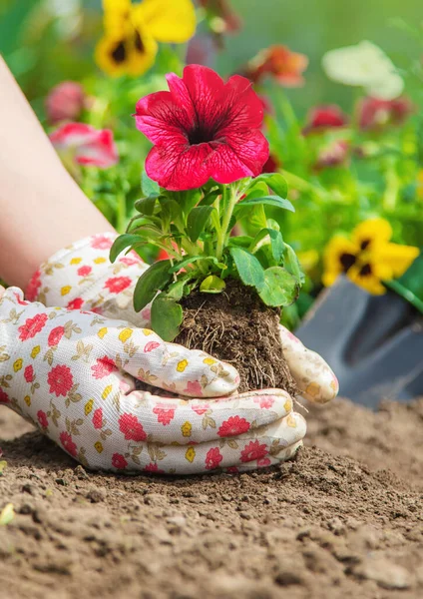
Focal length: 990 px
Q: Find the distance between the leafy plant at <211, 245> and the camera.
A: 51.3 centimeters
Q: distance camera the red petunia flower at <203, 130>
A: 50.2 centimeters
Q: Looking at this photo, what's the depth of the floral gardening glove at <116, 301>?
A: 55.0 centimeters
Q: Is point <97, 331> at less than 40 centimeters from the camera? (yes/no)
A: no
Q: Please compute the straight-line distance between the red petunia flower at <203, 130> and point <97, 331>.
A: 11.6 centimeters
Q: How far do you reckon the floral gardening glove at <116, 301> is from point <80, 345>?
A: 4.8 centimeters
